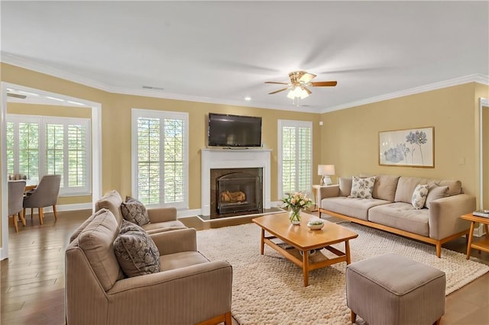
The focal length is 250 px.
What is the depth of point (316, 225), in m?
3.145
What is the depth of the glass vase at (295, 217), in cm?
337.5
